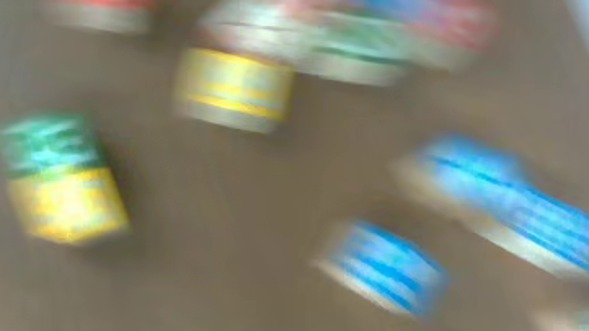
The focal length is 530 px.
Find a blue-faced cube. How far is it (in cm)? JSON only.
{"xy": [376, 261], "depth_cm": 28.7}
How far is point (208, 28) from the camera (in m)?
0.322
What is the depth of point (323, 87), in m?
0.330
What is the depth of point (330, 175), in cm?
32.3
